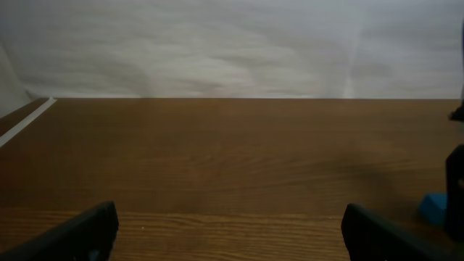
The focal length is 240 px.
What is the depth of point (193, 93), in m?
0.635
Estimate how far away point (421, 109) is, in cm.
56.1
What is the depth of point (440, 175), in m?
0.361
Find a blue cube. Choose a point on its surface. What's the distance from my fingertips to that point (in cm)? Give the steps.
Where the fingertips would meet: pixel (227, 218), depth ≈ 9.6 cm
Blue cube: pixel (435, 205), depth ≈ 28.3 cm
Ahead = object depth - fingertip depth = 28.3 - 9.6 = 18.7 cm
Right of the fingertips ≈ 25.3 cm
Down from the fingertips ≈ 5.5 cm
Distance = sqrt(ahead^2 + right^2 + down^2) = sqrt(18.7^2 + 25.3^2 + 5.5^2) = 31.9 cm
